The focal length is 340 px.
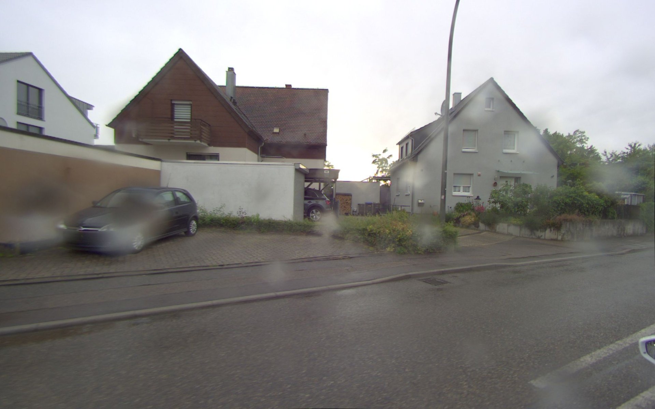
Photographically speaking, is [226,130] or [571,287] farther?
[226,130]

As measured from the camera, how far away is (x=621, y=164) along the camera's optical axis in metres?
38.3

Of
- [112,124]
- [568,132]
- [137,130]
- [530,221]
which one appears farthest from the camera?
[568,132]

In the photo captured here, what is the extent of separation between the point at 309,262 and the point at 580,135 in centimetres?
4651

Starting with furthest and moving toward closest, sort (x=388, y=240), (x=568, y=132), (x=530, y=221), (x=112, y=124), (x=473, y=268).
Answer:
(x=568, y=132) → (x=112, y=124) → (x=530, y=221) → (x=388, y=240) → (x=473, y=268)

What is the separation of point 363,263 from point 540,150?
1852cm

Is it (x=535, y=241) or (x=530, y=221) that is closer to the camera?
(x=535, y=241)

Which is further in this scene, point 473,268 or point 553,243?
point 553,243

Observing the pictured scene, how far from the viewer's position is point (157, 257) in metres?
7.12

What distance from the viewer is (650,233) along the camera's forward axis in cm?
1982

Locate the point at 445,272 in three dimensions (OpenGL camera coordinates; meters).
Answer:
(2.56, -1.41, -7.48)

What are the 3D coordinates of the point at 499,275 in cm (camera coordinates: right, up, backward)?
(378, -146, -746)

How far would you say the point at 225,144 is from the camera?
1848 centimetres

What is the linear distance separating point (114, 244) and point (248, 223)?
5.33m

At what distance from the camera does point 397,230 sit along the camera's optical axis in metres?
9.27

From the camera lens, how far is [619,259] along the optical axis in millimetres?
10209

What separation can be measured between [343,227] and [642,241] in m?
14.2

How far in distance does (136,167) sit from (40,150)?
3.56 meters

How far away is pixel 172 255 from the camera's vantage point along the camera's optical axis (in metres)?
7.43

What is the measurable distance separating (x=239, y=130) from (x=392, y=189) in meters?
14.5

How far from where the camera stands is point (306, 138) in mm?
23091

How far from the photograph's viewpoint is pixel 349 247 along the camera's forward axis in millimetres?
9045

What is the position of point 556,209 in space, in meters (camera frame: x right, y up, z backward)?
(10.73, -0.12, -15.87)
